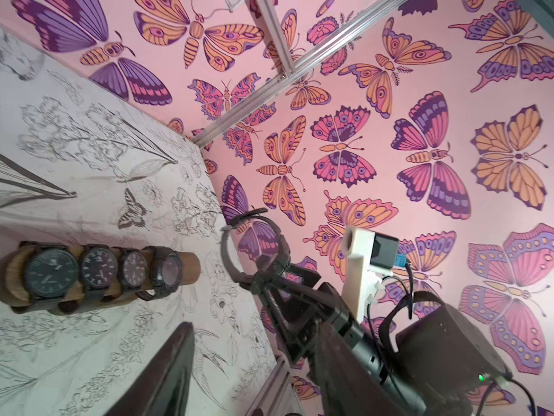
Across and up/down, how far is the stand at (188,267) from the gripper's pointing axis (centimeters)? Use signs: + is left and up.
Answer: [11.1, -17.1]
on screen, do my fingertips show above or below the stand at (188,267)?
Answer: below
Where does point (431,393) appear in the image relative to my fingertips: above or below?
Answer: below
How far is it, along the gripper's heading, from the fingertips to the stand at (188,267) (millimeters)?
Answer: 235
